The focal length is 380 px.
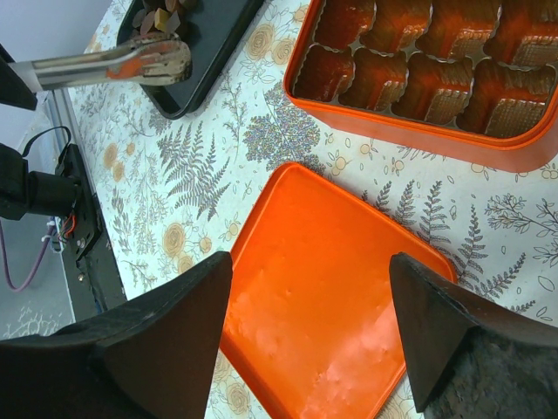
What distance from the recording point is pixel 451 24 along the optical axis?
253 millimetres

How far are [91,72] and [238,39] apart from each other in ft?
0.49

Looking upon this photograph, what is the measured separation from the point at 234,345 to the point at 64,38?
0.68 meters

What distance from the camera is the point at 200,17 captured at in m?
0.48

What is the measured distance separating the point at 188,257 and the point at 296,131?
0.18 meters

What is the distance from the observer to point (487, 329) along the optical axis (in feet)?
0.23

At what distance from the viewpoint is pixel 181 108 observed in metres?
0.43

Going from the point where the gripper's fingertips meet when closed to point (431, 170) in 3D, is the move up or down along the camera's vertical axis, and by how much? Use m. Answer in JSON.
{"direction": "up", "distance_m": 0.048}

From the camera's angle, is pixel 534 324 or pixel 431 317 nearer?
pixel 534 324

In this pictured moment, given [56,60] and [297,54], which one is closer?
[297,54]

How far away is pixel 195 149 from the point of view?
1.457 ft

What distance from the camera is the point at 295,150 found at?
346 millimetres

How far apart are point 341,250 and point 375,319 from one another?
0.06m

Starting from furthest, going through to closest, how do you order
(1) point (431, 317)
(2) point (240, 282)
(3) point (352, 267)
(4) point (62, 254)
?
(4) point (62, 254)
(2) point (240, 282)
(3) point (352, 267)
(1) point (431, 317)

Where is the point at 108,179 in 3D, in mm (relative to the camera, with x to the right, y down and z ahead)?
(-246, -43, 569)

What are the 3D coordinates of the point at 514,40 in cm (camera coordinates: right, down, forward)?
(15.2, -10.9, 22.9)

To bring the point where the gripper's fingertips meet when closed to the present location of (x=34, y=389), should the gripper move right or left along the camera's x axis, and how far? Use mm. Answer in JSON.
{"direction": "left", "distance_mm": 45}

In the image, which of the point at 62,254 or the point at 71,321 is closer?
the point at 71,321

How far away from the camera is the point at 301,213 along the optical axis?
1.069 ft

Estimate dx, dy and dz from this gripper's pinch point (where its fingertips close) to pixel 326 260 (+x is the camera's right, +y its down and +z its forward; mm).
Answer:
(26, 21, 154)

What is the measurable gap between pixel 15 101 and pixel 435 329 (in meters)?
0.41

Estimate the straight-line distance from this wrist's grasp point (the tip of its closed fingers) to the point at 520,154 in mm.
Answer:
132

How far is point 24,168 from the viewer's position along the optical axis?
0.55 meters

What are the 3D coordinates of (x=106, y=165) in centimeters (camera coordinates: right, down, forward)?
(-25.2, -6.5, 57.9)

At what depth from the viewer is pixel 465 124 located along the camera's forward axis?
21.6 centimetres

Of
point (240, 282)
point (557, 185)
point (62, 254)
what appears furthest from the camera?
point (62, 254)

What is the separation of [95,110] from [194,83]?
26.0cm
